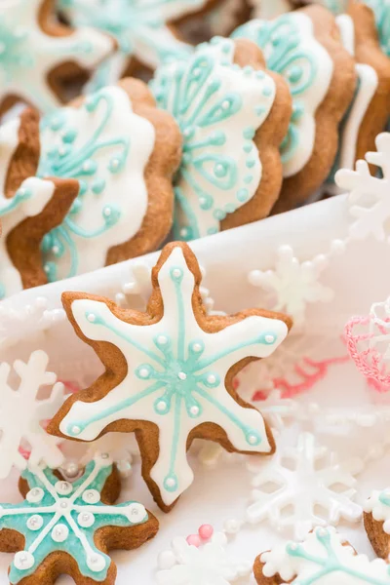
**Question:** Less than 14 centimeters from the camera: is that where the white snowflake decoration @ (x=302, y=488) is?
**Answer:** No.

